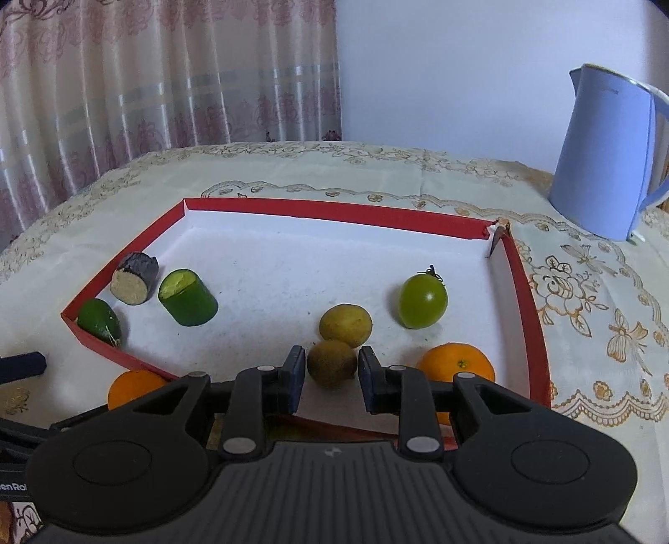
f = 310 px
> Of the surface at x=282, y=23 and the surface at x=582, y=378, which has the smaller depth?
The surface at x=582, y=378
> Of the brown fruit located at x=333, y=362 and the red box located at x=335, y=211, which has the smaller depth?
The brown fruit
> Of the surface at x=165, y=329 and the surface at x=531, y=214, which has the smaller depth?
The surface at x=165, y=329
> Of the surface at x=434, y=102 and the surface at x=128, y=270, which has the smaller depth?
The surface at x=128, y=270
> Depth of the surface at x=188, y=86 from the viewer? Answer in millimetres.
~777mm
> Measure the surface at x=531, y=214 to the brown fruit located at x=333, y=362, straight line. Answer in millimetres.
~336mm
